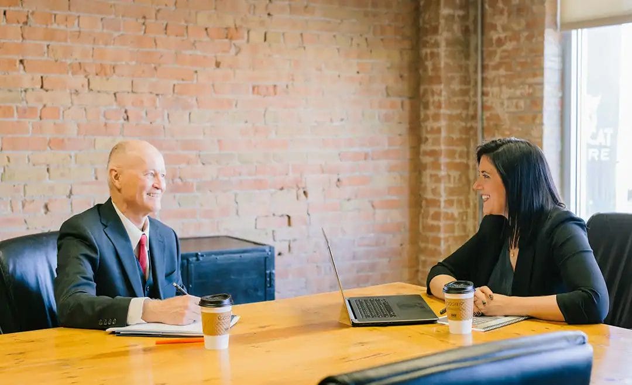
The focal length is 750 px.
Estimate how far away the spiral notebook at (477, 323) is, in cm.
234.2
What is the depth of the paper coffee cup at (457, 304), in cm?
220.1
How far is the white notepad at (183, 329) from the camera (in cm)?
222.7
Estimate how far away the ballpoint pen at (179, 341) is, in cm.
215.6
